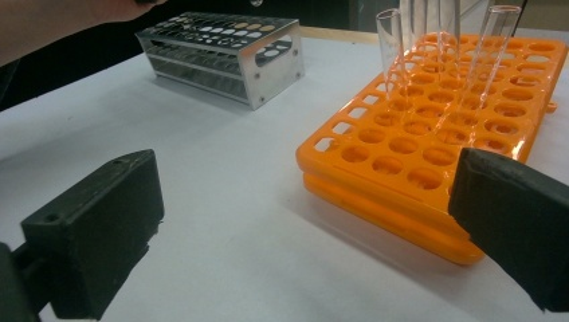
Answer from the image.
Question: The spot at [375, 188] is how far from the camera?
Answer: 16.9 cm

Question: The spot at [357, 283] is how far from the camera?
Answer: 17.6 cm

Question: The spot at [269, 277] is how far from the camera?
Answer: 18.8 cm

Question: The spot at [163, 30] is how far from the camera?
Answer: 42.6 cm

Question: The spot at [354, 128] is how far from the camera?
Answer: 21.3 cm

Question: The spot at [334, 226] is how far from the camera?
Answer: 21.0 cm

